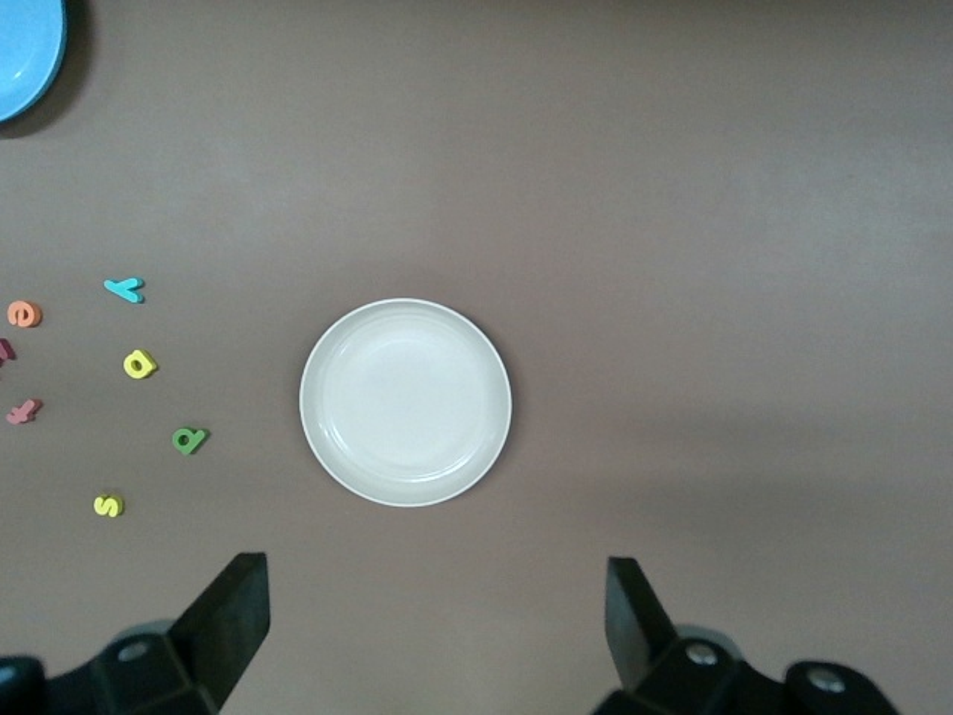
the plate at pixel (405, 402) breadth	20 cm
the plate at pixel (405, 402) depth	56 cm
